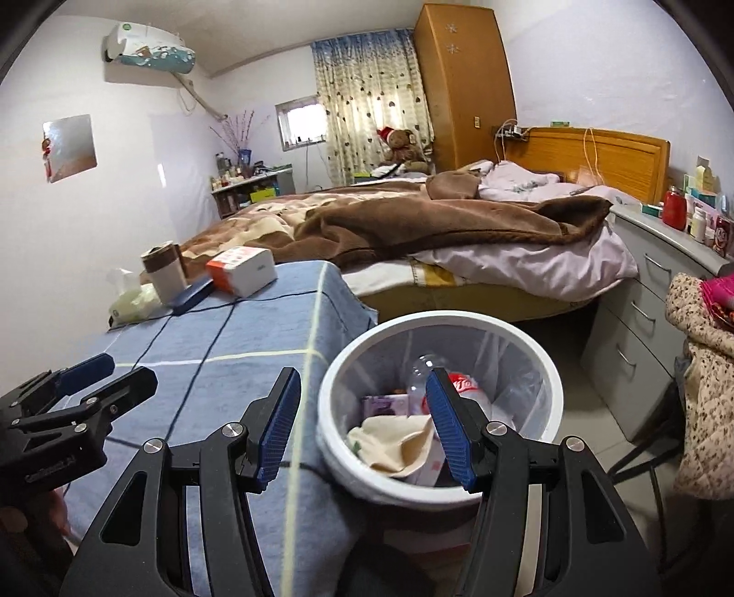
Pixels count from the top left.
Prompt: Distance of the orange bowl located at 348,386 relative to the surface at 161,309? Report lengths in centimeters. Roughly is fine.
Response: no orange bowl in this image

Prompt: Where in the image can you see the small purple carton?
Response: 383,404

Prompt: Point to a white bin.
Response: 441,322

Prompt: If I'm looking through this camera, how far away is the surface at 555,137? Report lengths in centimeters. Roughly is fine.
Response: 106

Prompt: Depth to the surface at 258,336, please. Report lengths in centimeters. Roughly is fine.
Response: 37

